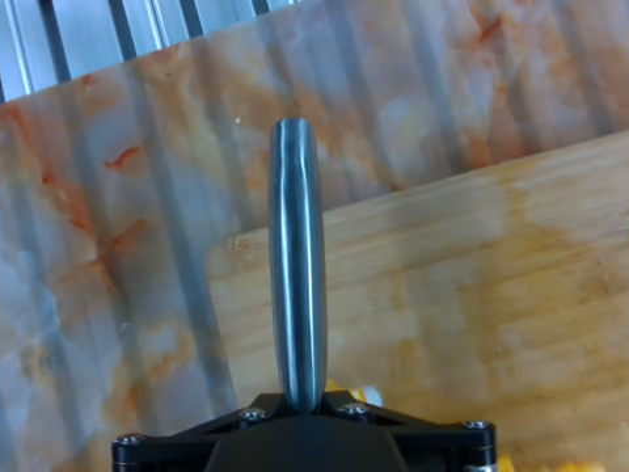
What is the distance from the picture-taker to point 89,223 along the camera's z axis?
334 millimetres

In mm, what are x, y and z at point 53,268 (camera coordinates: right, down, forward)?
(-147, 18, 333)

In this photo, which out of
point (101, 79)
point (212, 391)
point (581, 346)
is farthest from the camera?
point (101, 79)

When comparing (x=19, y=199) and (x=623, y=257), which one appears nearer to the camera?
(x=623, y=257)

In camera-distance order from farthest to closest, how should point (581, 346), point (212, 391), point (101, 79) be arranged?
1. point (101, 79)
2. point (212, 391)
3. point (581, 346)

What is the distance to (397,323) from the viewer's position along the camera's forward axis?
30.4cm

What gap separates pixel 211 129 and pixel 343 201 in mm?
86

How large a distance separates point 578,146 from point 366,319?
0.467ft

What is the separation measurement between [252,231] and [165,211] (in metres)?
0.050

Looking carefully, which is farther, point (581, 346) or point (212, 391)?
point (212, 391)

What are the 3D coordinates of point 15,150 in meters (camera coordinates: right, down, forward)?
(-0.172, -0.049, 0.341)

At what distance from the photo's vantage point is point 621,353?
29.8 cm

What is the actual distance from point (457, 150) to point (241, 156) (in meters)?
0.120

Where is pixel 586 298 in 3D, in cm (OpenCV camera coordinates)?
(13.7, 3.2, 30.1)

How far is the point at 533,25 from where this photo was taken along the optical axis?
0.334 m

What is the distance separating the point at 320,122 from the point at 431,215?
0.083 meters

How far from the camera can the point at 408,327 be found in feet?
0.997

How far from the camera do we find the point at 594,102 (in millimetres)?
328

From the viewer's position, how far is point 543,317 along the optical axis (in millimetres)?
301

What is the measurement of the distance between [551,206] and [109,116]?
24.8cm

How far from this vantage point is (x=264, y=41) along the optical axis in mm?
341

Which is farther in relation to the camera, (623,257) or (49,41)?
(49,41)

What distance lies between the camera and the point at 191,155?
33.6 centimetres
